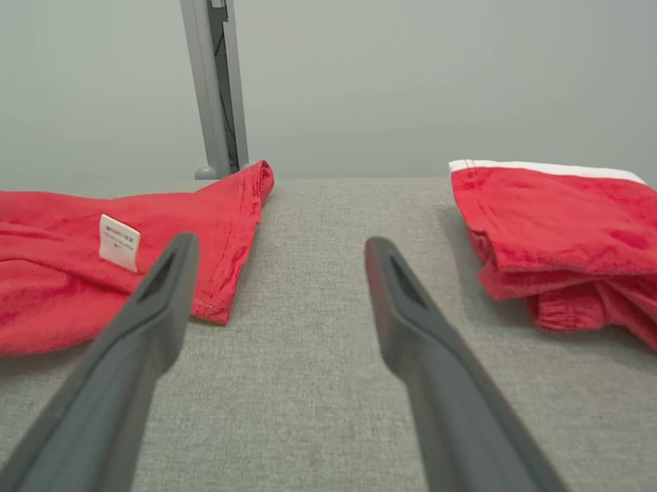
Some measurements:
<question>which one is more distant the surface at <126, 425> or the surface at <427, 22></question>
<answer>Farther: the surface at <427, 22></answer>
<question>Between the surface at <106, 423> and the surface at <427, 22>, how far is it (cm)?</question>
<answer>I get 65.4 centimeters.</answer>
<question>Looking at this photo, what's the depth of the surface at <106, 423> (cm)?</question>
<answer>That's 6.0 centimeters.</answer>
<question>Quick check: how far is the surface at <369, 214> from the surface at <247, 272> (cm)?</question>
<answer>Approximately 11.9 centimeters.</answer>
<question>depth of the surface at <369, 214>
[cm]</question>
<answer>34.8 centimeters from the camera.</answer>
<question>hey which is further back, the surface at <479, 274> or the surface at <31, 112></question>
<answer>I think the surface at <31, 112>.</answer>
